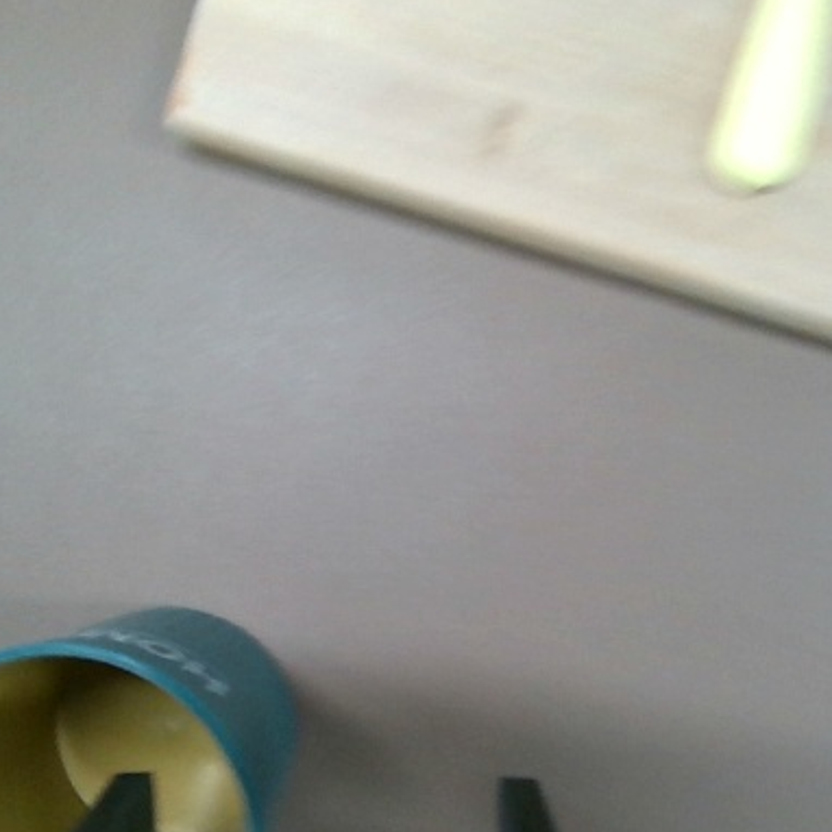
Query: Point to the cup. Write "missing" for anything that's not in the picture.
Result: column 68, row 800
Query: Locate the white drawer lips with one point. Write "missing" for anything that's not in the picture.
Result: missing
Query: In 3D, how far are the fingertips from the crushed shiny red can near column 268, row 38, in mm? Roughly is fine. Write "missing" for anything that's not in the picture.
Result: missing
